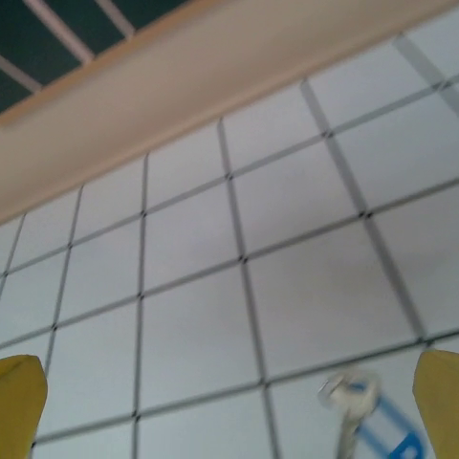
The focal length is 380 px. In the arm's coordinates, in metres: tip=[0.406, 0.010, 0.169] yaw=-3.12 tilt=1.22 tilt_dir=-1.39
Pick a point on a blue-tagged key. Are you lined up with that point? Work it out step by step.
Blue-tagged key: pixel (347, 413)
Where the gripper would land if lowered straight down: below the picture
Gap right in the picture ~ 0.005 m
Gap up in the picture ~ 0.029 m
Picture right, in the arm's axes = (cos(yaw), sin(yaw)) = (cos(-3.12), sin(-3.12)) = (-1.000, -0.022)
Picture up, in the arm's axes = (-sin(yaw), cos(yaw)) = (0.022, -1.000)
Move = gap right * picture right + gap up * picture up = 0.005 * (-1.000, -0.022) + 0.029 * (0.022, -1.000) = (-0.004, -0.029) m
Target = tip + move = (0.406, 0.010) + (-0.004, -0.029) = (0.402, -0.019) m
Distance to move = sqrt((-0.004)**2 + (-0.029)**2) = 0.029 m
Lined up (within 0.02 m)? 0.029 >= 0.02, so no
